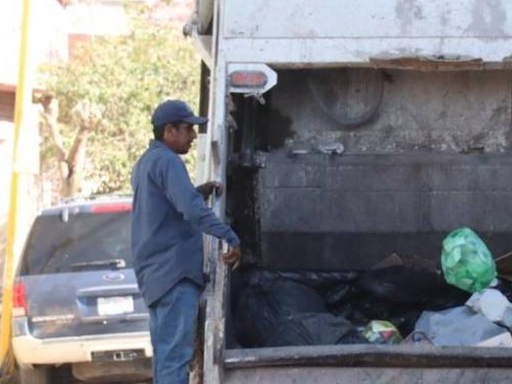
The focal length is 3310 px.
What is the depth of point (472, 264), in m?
16.257
